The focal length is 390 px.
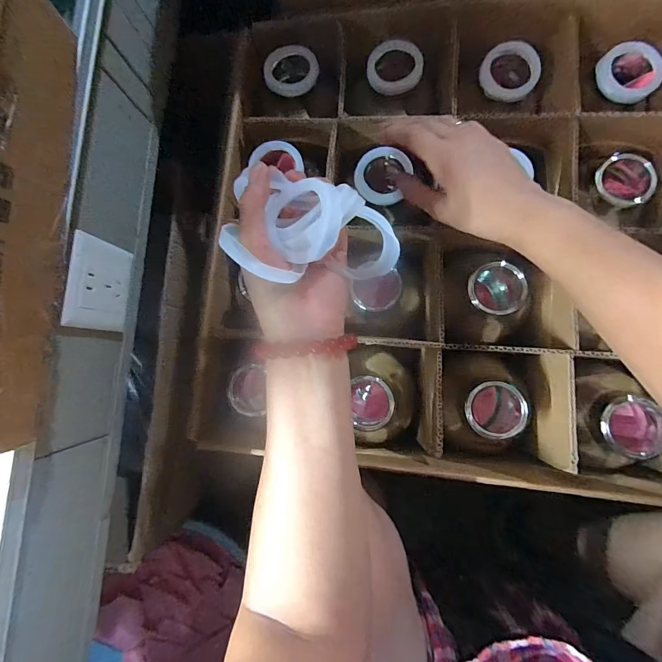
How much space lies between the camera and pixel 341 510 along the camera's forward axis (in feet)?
0.89

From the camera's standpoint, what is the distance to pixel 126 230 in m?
0.38

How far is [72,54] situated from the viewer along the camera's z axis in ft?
0.82

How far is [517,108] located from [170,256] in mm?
444

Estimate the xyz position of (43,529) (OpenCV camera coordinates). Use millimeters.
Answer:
(-243, 166, 317)

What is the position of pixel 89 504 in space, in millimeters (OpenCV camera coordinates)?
(-237, 168, 370)

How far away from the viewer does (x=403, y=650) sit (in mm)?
342

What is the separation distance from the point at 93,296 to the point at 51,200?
0.12 metres

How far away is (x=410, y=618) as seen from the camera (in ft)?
1.21

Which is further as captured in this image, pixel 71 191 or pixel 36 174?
pixel 71 191

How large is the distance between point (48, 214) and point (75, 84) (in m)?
0.11

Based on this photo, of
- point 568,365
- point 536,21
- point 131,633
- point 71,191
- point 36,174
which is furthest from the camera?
point 131,633

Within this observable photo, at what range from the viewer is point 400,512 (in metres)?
0.67

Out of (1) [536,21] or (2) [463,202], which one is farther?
(1) [536,21]

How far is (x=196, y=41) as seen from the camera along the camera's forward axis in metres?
0.48

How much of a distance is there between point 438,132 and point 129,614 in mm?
892

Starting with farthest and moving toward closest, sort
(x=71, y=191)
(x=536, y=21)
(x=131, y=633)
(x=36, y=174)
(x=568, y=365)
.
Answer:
(x=131, y=633), (x=536, y=21), (x=568, y=365), (x=71, y=191), (x=36, y=174)

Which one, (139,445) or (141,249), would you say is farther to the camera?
(139,445)

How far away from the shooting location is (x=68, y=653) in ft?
1.19

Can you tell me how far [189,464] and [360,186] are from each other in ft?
1.83

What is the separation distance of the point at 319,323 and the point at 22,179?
20.4 cm

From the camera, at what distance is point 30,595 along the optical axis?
1.020ft

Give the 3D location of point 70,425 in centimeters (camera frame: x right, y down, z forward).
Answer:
(-23.6, 8.4, 33.4)
